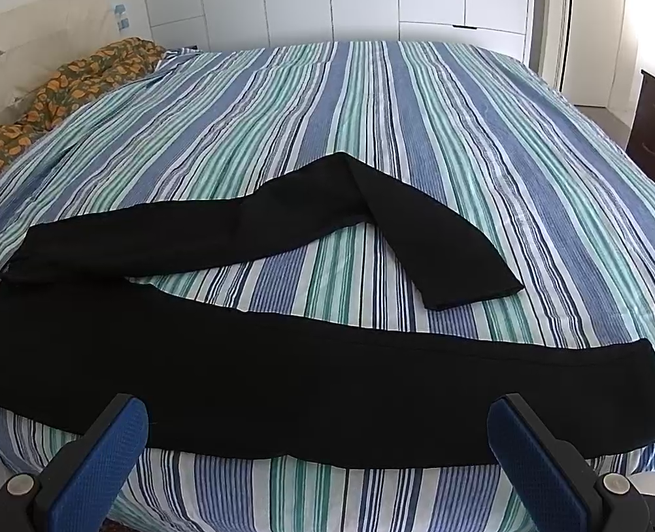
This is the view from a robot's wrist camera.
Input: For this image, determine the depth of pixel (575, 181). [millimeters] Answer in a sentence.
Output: The range from the camera to pixel (575, 181) is 629 millimetres.
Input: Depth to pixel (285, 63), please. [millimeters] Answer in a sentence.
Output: The depth of pixel (285, 63) is 1364 millimetres.
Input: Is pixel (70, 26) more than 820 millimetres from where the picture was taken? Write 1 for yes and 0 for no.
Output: 1
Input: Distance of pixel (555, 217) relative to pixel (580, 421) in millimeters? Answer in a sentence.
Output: The segment joining pixel (580, 421) and pixel (555, 217) has a length of 365 millimetres.
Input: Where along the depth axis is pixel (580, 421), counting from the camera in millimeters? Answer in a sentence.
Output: Seen from the camera, pixel (580, 421) lies at a depth of 288 millimetres.
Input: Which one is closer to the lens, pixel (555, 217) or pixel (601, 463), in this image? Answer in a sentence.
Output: Of pixel (555, 217) and pixel (601, 463), the camera is closer to pixel (601, 463).
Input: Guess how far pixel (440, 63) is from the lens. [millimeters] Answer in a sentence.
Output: The picture puts pixel (440, 63) at a depth of 1261 millimetres.
